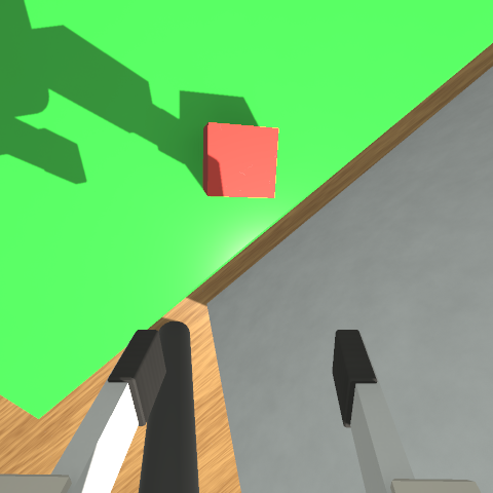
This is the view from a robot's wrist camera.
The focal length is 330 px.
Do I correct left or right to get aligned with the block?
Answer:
left
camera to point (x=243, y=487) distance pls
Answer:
16.4 inches
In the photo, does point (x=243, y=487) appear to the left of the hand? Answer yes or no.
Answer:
yes
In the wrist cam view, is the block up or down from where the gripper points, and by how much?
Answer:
up: 2.0 inches
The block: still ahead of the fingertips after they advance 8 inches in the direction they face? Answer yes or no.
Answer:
no
